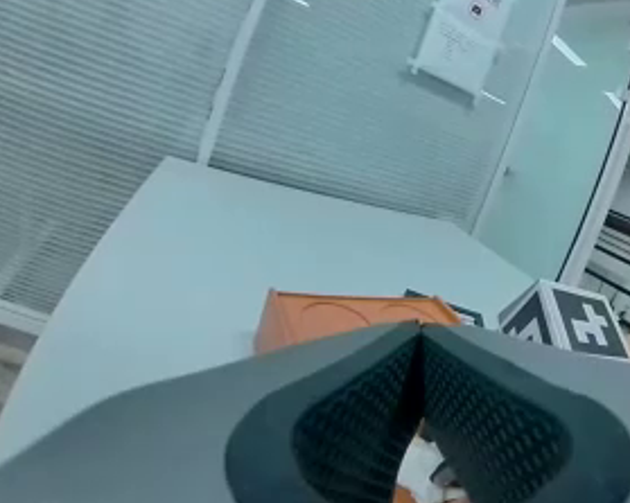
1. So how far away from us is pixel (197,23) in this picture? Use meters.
about 0.810 meters
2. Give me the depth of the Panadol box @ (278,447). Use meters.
not visible
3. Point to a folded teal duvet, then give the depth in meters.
not found
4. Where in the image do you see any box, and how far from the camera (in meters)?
(346,312), 0.421 meters
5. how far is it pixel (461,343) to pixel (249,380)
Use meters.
about 0.058 meters
